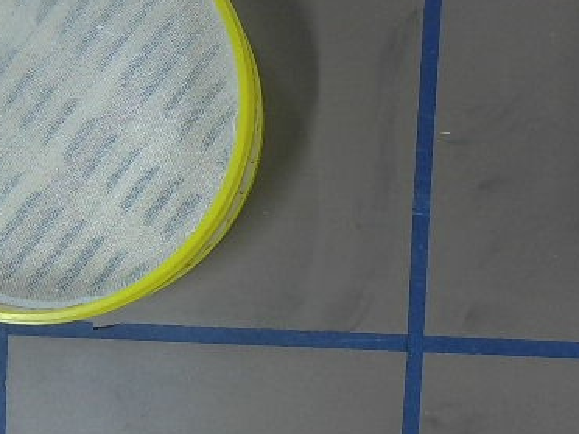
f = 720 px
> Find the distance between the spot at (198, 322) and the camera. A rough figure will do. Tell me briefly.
About 17 in.
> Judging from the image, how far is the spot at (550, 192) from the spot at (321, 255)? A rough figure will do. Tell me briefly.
Approximately 5 in.
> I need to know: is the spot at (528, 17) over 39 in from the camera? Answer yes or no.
no
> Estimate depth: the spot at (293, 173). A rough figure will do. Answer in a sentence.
It's about 17 in away.
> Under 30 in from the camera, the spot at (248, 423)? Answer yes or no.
yes
